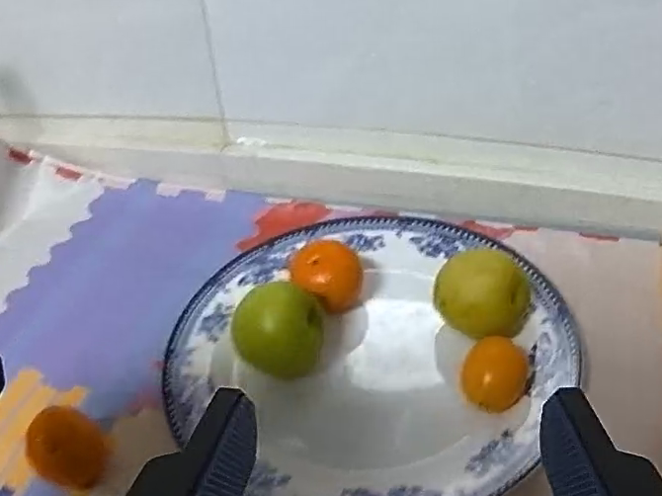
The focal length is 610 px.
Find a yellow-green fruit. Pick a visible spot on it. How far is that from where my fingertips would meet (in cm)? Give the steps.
Where the fingertips would meet: at (403, 402), depth ~ 12.9 cm
Yellow-green fruit: at (479, 289), depth ~ 29.6 cm
Ahead = object depth - fingertip depth = 29.6 - 12.9 = 16.7 cm
Right of the fingertips ~ 3.9 cm
Down from the fingertips ~ -1.0 cm
Straight-line distance = sqrt(ahead**2 + right**2 + down**2) = sqrt(16.7**2 + 3.9**2 + (-1.0)**2) = 17.2 cm
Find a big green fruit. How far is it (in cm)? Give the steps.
Pixel: (277, 329)
Opposite edges: (236, 306), (320, 348)
Span in the image = sqrt((320 - 236)**2 + (348 - 306)**2) = 94 px
True span ~ 4.6 cm
Depth = focal length * true span / span in the image = 610 * 4.6 / 94 = 29.9 cm
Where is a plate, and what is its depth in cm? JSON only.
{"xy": [375, 445], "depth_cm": 26.9}
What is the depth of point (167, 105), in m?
0.42
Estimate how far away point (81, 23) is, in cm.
39.4
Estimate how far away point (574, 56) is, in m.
0.33
